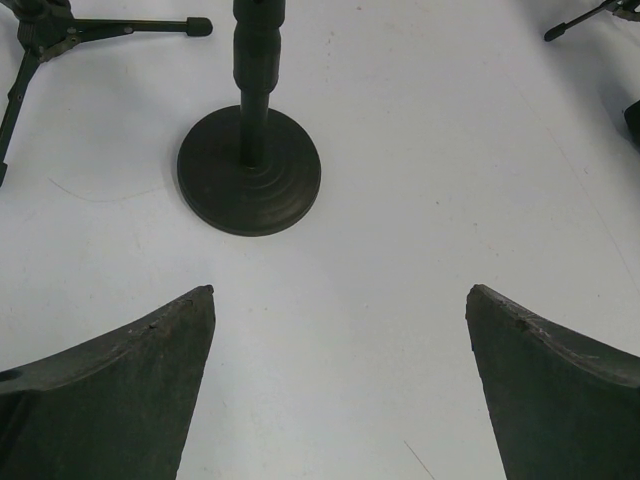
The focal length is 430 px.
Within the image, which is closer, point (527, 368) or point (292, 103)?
point (527, 368)

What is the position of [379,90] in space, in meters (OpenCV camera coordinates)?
(0.056, -0.139, 0.398)

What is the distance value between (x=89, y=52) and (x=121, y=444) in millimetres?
363

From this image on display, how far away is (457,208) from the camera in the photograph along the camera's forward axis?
370mm

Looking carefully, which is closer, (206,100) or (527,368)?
(527,368)

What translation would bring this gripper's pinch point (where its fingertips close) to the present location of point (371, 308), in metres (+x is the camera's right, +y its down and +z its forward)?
(0.032, 0.033, 0.178)

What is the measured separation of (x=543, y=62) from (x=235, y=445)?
18.55 inches

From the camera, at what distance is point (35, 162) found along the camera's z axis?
0.322 meters

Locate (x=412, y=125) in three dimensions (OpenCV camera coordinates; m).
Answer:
(0.085, -0.105, 0.391)

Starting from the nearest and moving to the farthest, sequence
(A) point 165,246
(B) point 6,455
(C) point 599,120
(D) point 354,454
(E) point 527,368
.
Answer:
1. (B) point 6,455
2. (E) point 527,368
3. (D) point 354,454
4. (A) point 165,246
5. (C) point 599,120

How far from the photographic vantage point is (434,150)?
15.20 inches

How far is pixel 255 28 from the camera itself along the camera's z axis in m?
0.202

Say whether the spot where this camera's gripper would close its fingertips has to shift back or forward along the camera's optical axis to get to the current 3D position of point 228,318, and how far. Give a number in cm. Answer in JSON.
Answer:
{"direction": "forward", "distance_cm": 15.8}

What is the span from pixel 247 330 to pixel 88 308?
10.6cm

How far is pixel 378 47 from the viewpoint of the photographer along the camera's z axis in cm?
41.5

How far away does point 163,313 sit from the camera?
0.117 metres

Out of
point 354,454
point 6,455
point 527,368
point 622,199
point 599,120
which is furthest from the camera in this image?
point 599,120

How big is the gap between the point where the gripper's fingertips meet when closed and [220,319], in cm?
17.9

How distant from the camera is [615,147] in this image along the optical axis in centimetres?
42.7

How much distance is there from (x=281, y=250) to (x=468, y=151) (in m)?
0.200

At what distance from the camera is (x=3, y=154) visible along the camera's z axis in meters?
0.309

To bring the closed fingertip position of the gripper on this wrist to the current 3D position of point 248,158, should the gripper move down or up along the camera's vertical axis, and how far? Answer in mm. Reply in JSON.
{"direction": "up", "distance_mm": 79}

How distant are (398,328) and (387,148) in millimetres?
157

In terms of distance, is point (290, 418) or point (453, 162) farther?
point (453, 162)

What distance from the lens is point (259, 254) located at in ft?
1.071

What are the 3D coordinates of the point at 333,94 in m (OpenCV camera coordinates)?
(0.013, -0.131, 0.387)

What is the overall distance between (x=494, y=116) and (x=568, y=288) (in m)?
0.177
